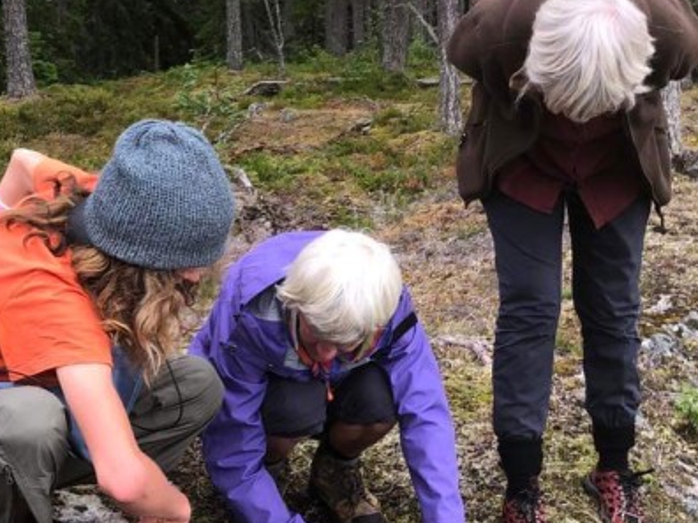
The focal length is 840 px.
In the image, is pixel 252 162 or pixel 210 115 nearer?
pixel 252 162

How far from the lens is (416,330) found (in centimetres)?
245

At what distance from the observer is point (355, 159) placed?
31.1 ft

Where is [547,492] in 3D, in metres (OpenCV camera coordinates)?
(0.69, 0.80, 2.88)

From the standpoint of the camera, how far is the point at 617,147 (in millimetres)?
2489

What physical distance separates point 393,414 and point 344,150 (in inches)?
300

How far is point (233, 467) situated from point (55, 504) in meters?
0.70

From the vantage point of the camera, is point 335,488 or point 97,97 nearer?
point 335,488

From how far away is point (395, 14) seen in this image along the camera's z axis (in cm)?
1676

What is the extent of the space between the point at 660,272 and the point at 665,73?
2.88 meters

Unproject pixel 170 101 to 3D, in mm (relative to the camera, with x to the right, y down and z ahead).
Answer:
(-2977, -2682, 14110)

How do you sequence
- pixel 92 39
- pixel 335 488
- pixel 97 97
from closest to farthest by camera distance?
1. pixel 335 488
2. pixel 97 97
3. pixel 92 39

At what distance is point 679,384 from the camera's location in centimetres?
379

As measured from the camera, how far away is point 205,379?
2260 millimetres

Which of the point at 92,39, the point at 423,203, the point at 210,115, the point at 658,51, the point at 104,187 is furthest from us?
the point at 92,39

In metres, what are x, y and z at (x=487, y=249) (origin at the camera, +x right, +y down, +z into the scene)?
(1.00, -0.09, 5.99)

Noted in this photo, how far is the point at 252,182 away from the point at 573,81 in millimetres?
6916

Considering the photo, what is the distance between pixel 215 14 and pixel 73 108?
37.0ft

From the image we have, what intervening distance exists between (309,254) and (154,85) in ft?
50.6

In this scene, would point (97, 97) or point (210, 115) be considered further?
point (97, 97)

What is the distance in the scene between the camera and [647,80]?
229 centimetres

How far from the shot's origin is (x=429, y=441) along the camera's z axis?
2325mm

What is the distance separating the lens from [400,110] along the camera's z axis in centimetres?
1184
